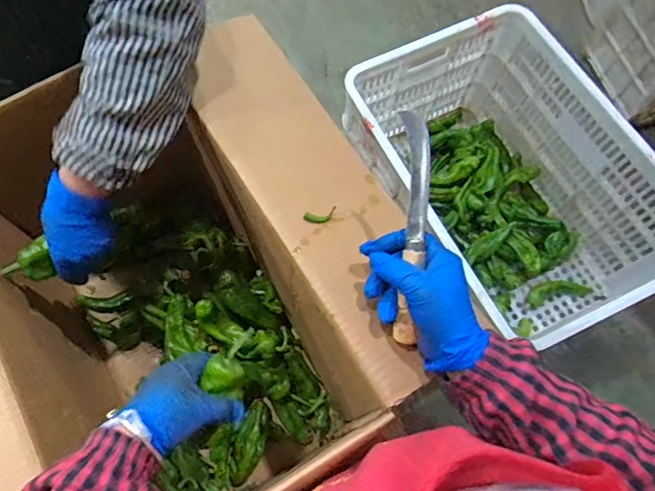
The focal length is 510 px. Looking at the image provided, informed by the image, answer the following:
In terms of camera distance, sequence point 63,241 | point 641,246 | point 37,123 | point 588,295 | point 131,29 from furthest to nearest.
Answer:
point 588,295, point 641,246, point 37,123, point 63,241, point 131,29

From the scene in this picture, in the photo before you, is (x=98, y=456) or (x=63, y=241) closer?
(x=98, y=456)

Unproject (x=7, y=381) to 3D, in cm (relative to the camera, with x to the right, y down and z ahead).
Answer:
(-29.5, 12.6, 44.1)

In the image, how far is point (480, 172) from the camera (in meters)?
1.156

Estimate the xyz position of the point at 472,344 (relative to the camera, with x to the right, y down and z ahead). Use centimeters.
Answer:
(11.6, 8.1, 43.1)

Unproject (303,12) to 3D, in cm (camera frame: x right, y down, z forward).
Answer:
(-8.6, -77.8, 171.2)

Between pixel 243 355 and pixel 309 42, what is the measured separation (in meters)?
1.258

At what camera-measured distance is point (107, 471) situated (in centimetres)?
36.5

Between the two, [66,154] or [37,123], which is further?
[37,123]

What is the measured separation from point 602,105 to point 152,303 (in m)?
0.884

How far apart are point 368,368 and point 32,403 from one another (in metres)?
0.322

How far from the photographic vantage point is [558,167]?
1.167 metres

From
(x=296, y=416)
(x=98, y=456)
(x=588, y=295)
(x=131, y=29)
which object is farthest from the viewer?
(x=588, y=295)

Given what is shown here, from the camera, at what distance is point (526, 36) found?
1047 mm

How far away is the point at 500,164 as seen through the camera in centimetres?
122.1

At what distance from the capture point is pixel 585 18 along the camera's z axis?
5.596 feet

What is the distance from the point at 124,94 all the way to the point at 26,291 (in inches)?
12.73

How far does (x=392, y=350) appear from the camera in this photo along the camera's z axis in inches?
18.84

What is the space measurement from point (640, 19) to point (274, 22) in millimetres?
1039

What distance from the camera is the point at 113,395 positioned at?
0.734 meters

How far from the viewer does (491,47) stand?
109.7cm

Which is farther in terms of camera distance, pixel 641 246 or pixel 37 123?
pixel 641 246

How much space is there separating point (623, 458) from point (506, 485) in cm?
14.3
